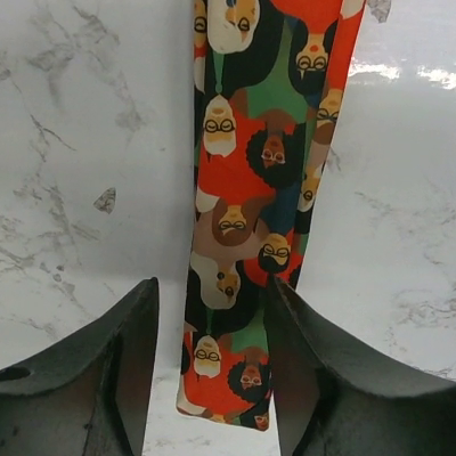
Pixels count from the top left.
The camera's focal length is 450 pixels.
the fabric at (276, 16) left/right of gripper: right
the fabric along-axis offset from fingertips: 3.1 centimetres
